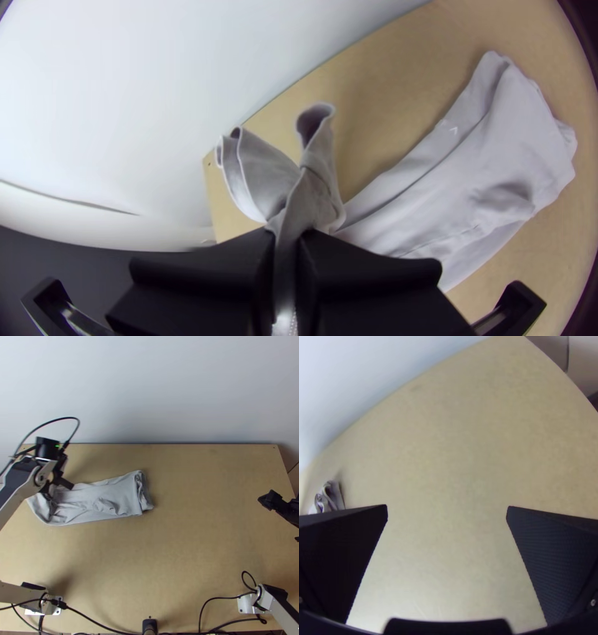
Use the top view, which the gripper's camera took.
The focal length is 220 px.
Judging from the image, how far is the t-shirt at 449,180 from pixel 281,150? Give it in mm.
Around 257 millimeters
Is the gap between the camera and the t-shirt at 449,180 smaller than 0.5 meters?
Yes
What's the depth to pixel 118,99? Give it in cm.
Around 26.2 centimeters
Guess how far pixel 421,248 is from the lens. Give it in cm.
Around 20.8 centimeters
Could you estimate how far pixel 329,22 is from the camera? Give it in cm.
Around 29.0 centimeters
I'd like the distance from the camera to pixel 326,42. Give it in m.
Around 0.326 meters
